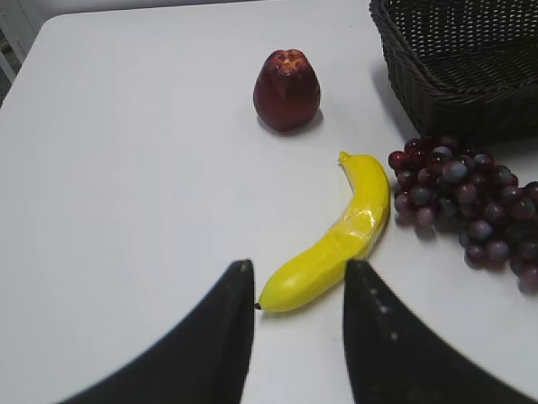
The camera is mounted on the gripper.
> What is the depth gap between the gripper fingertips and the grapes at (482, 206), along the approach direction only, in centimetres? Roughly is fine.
approx. 23 centimetres
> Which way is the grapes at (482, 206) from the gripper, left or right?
right
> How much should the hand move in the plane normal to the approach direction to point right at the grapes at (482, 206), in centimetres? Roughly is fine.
right 15 centimetres and down 8 centimetres
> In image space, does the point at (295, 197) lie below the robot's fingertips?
no
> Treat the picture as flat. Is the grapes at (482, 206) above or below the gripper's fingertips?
above
